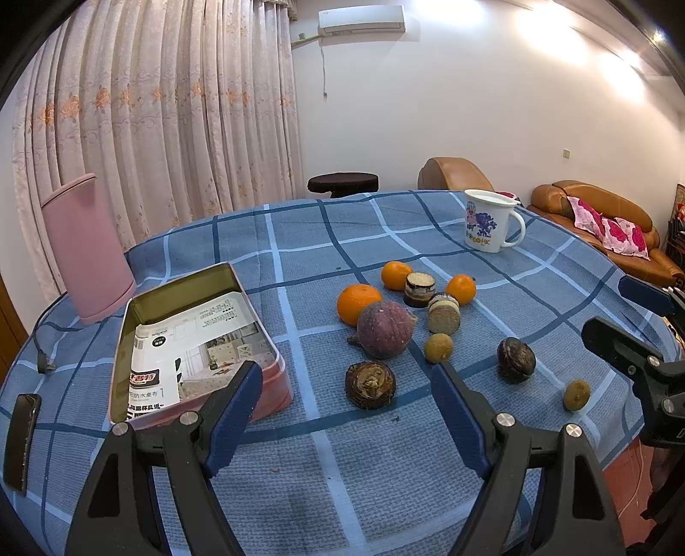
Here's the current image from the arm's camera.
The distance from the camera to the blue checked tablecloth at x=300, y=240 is 45.1 cm.
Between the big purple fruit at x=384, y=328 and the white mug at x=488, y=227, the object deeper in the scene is the white mug.
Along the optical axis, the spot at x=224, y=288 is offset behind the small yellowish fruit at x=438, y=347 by 11.2 cm.
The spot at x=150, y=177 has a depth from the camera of 90.2 cm.
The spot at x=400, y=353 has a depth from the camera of 21.8 cm.
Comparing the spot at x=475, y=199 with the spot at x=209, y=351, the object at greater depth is the spot at x=475, y=199.
